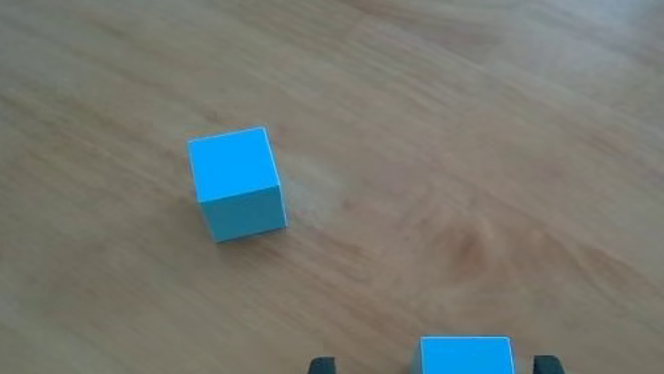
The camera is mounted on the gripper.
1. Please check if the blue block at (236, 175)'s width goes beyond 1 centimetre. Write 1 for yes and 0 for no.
1
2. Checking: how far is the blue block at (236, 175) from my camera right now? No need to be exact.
approximately 8 inches
